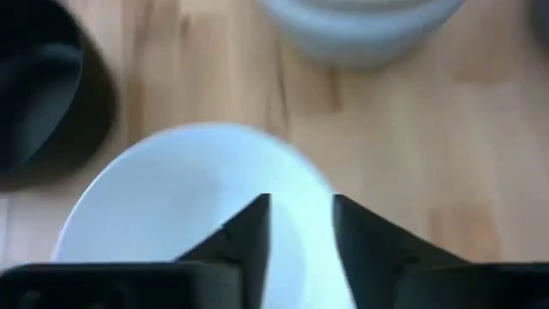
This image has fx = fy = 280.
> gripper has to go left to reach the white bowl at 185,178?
yes
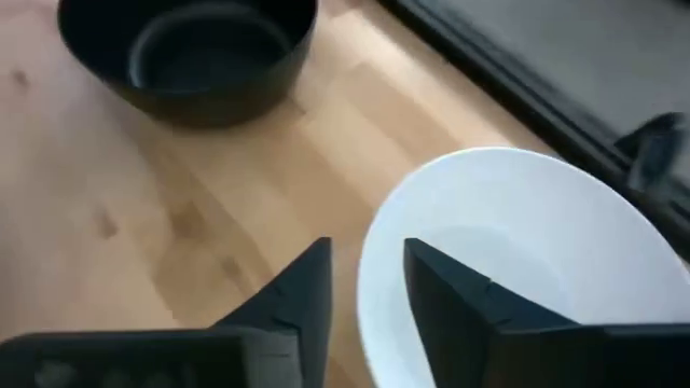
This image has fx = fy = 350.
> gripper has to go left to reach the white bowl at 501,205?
no
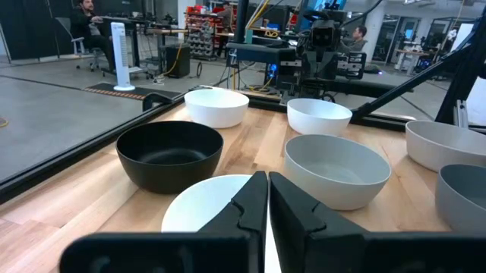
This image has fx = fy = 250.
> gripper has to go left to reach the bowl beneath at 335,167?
no
